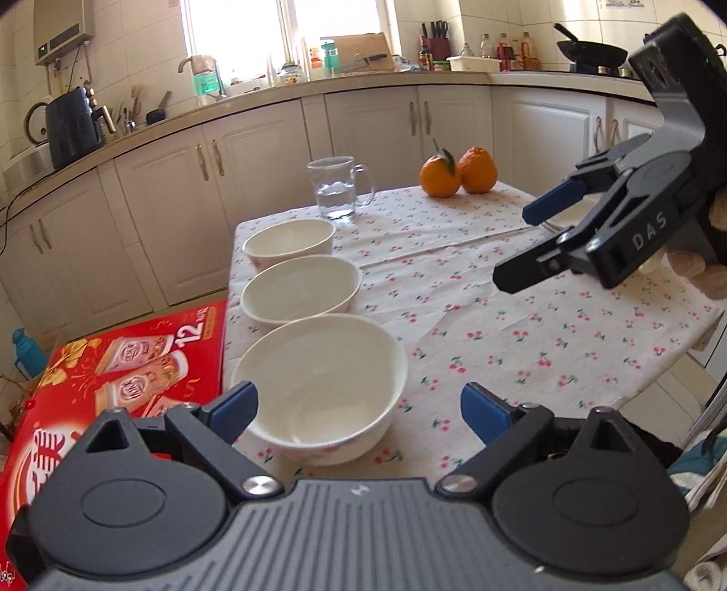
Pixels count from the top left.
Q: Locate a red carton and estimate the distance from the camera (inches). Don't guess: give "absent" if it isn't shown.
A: 117,363, 13.8 in
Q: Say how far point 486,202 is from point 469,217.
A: About 3.6 in.
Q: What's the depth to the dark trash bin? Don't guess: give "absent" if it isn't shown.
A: absent
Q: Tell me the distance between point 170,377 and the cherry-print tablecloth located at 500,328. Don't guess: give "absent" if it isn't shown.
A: About 13.5 in.
